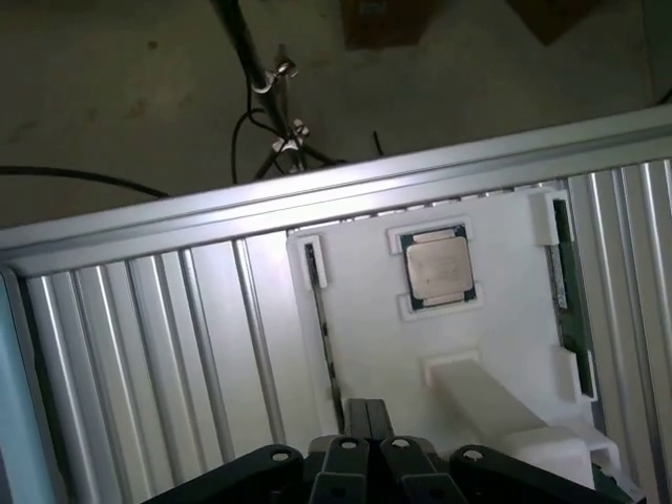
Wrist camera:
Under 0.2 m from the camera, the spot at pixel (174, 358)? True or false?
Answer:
False.
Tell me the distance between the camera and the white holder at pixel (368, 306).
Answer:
0.293 m.
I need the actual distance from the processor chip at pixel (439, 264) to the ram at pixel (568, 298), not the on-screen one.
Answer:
0.091 m.
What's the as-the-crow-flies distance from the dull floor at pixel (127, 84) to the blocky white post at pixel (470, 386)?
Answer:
1.209 m.
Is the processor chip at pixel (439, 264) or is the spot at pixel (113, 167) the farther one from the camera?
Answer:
The spot at pixel (113, 167).
